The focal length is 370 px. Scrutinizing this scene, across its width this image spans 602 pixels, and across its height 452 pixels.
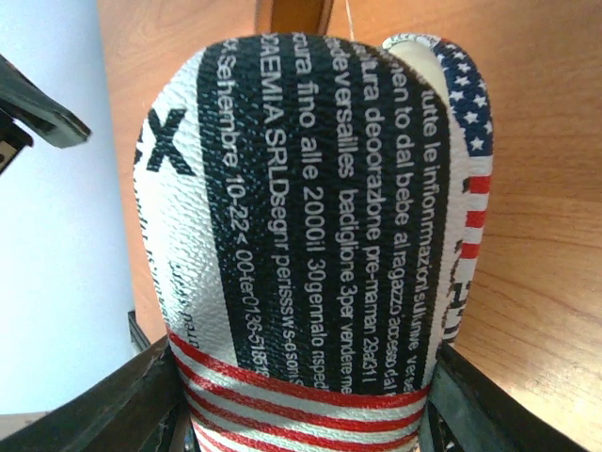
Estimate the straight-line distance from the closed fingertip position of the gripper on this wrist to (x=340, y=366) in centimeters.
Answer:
3.1

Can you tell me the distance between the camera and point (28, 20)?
2.086 feet

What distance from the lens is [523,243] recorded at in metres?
0.134

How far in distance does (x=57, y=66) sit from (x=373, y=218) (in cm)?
81.9

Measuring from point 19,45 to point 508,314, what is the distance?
82.9cm

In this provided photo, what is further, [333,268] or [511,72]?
[511,72]

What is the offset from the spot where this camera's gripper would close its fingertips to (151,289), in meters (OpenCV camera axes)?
(-0.250, 0.076, 0.517)

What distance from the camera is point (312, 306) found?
6.1cm

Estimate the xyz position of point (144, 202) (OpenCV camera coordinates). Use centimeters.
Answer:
(-2.5, -0.3, 5.9)

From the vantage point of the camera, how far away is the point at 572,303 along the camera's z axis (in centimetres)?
12.5

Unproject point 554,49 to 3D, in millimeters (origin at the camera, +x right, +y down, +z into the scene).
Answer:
(82, -56, 118)

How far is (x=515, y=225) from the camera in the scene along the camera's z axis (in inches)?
5.34

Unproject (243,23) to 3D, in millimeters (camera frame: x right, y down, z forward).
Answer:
(-41, -145, 263)

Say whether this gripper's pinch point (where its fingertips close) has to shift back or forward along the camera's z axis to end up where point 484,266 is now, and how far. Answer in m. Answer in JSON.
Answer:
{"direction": "forward", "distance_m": 0.052}

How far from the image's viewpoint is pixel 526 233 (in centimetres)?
13.3

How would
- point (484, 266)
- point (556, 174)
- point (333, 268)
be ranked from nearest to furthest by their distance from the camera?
point (333, 268) → point (556, 174) → point (484, 266)

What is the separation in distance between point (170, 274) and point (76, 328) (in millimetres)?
863

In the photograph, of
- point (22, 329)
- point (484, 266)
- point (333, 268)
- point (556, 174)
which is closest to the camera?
point (333, 268)

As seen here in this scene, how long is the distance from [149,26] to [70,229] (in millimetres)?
476

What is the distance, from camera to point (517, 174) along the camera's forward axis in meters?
0.132

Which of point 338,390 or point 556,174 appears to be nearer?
point 338,390

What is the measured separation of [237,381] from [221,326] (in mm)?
13

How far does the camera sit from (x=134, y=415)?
0.195 ft

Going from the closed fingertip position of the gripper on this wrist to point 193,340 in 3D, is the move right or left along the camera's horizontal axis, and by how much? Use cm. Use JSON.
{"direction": "left", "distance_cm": 2.1}

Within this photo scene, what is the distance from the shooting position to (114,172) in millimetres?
755

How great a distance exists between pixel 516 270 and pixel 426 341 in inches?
3.61
